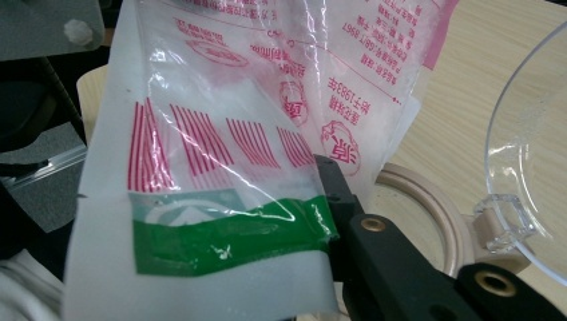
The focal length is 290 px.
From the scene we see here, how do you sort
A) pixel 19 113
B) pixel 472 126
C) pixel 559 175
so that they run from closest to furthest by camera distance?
1. pixel 559 175
2. pixel 472 126
3. pixel 19 113

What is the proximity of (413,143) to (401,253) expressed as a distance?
229 mm

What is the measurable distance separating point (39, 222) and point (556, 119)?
1465 millimetres

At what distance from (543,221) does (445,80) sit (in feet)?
0.550

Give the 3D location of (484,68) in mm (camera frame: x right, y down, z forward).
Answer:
(223, -101, 319)

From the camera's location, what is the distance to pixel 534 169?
0.774 feet

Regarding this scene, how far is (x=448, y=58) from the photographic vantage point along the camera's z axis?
337mm

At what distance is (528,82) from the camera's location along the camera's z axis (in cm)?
10.2

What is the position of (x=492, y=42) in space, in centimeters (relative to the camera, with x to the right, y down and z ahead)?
(25.3, -14.2, 34.7)

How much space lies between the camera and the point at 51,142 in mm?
1315

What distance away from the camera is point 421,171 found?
24.7 cm

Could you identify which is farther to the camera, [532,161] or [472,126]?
[472,126]

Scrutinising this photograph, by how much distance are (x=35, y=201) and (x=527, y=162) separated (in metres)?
1.519

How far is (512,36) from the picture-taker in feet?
1.144

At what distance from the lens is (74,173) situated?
1.231m

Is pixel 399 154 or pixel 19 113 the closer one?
pixel 399 154

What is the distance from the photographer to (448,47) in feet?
1.149

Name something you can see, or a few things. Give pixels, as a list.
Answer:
- round beige container (428, 201)
- green band (228, 237)
